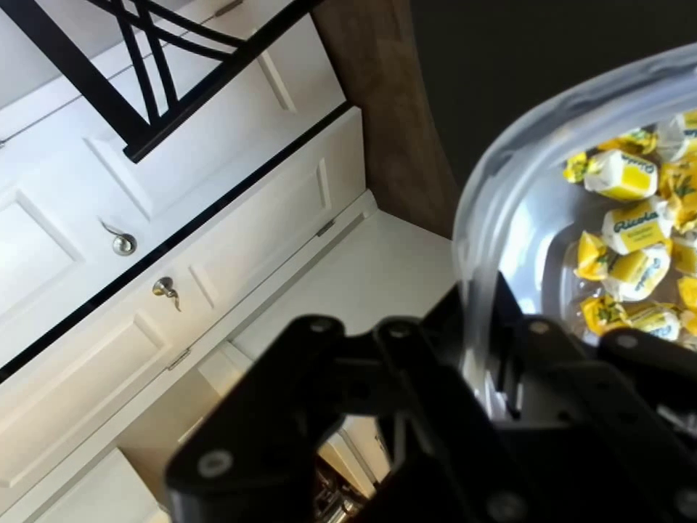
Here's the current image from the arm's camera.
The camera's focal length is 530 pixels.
In this photo, does the point at (6, 59) lie less than 0.9 m from the point the shot was taken from? Write 1 for yes and 0 for no.
0

In this photo, does the point at (469, 57) lie less than 0.8 m from the point the shot was taken from? Write 1 for yes and 0 for no.
1

In this photo, does the point at (284, 314) lie less than 1 m from the point the shot was taken from? Write 1 for yes and 0 for no.
0

In this photo, does the point at (53, 137) lie less than 0.7 m from the point the shot was taken from? Write 1 for yes and 0 for no.
0

In this photo, does the point at (2, 65) lie less than 2 m from the point the shot was taken from? Write 1 for yes and 0 for no.
1

In this photo, does the point at (367, 176) lie less than 1.2 m from the point the shot was taken from? Write 1 for yes and 0 for no.
0

What's the distance to the point at (692, 466) from the camera position?
Looks like 0.072 m.

How far is the point at (469, 57) away from the point at (367, 176)?
It comes to 1.618 m.

